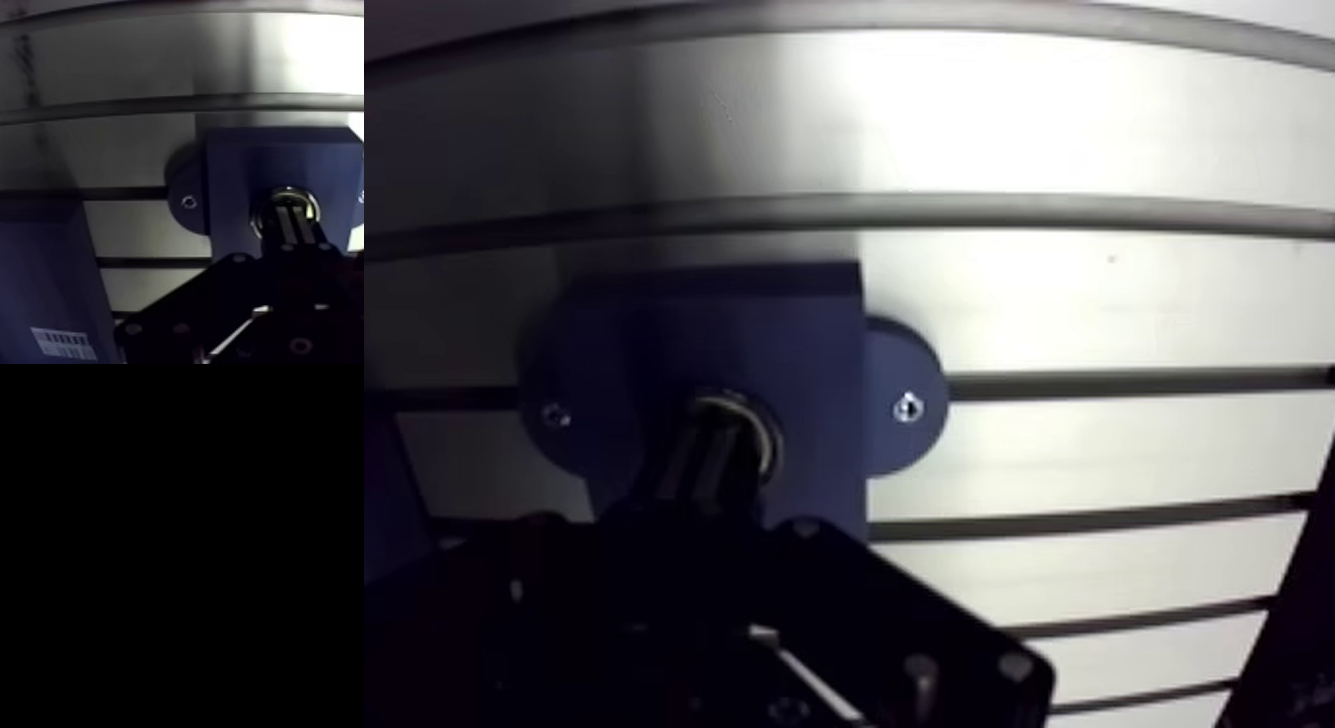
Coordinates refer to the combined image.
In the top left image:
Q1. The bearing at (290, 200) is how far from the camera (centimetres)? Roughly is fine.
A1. Its depth is about 17 cm.

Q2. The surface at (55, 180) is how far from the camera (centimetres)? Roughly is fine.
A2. Its depth is about 21 cm.

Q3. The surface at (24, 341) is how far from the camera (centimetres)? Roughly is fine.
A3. Its depth is about 28 cm.

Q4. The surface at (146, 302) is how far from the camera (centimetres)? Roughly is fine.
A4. Its depth is about 25 cm.

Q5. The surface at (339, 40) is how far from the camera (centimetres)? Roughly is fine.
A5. Its depth is about 16 cm.

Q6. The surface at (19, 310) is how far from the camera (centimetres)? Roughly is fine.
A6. Its depth is about 26 cm.

